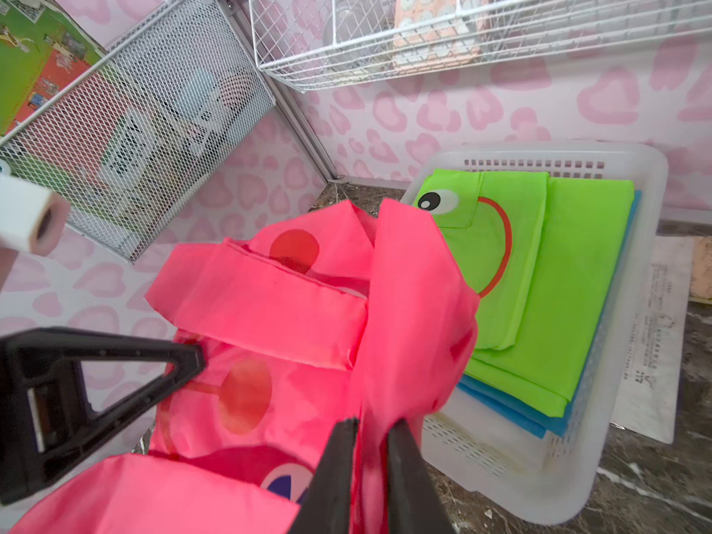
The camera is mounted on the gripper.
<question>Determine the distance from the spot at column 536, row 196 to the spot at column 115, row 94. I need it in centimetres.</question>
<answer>Best guess: 52.1 cm.</answer>
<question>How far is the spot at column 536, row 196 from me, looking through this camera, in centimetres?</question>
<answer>It's 30.0 cm away.</answer>
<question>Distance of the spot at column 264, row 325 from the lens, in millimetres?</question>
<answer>The camera is 167 mm from the spot at column 264, row 325.</answer>
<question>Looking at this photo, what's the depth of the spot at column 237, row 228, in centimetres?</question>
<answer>66.3 cm from the camera.</answer>
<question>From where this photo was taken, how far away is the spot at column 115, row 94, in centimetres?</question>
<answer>The depth is 39.2 cm.</answer>
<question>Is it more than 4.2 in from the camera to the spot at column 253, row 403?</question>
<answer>Yes.</answer>
